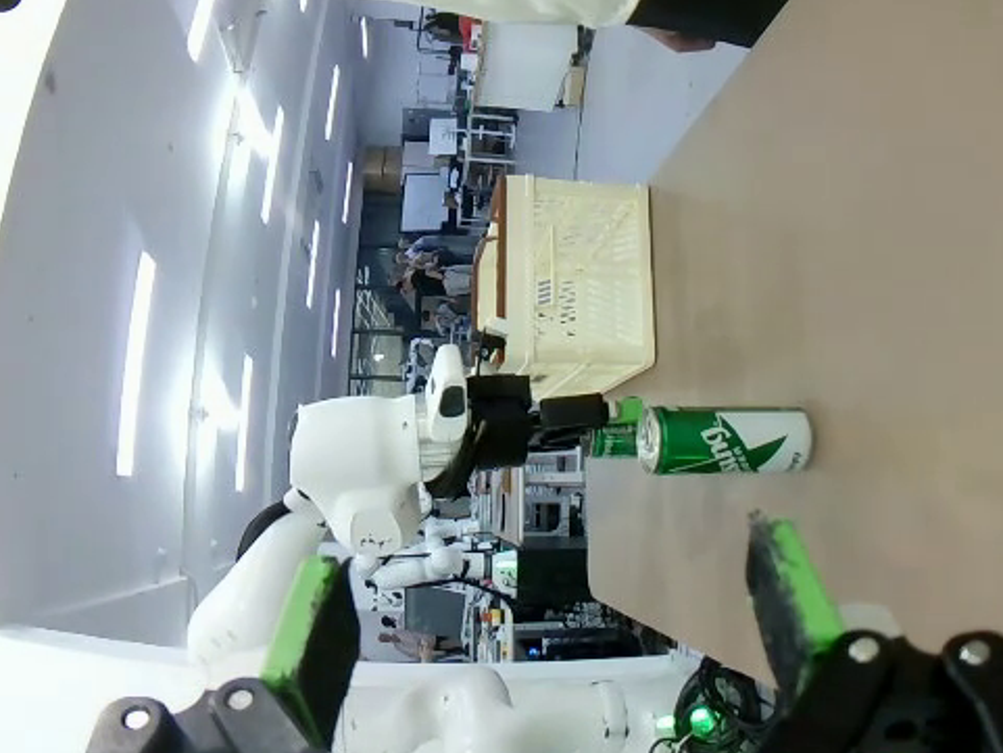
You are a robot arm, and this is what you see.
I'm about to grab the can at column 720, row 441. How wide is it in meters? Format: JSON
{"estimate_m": 0.049}
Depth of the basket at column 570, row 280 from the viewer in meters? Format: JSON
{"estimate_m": 0.952}
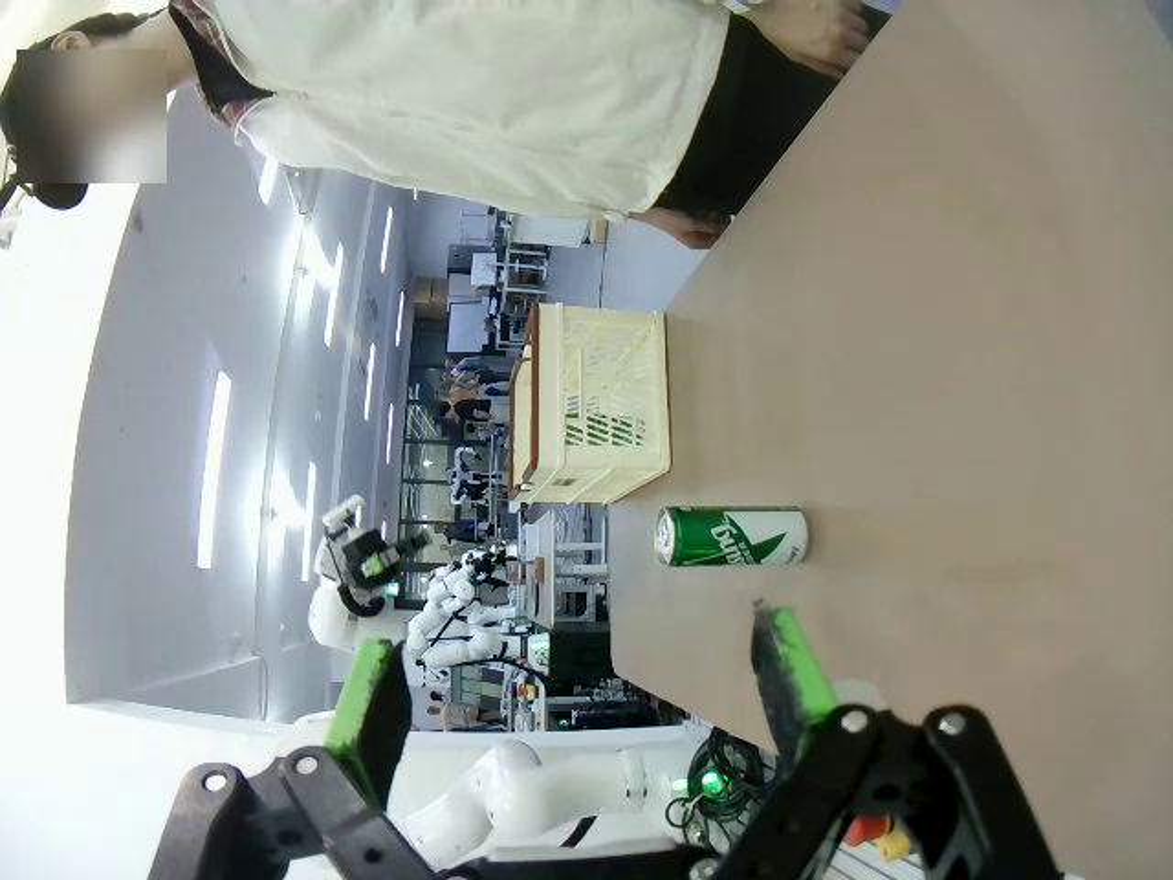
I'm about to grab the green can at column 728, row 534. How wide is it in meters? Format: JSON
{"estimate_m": 0.050}
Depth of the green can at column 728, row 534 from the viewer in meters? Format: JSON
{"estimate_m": 0.556}
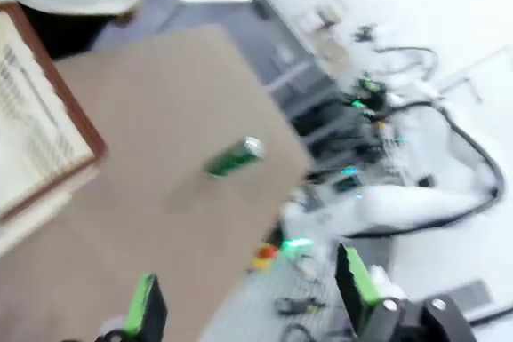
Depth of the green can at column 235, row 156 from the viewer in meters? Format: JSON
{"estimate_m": 0.673}
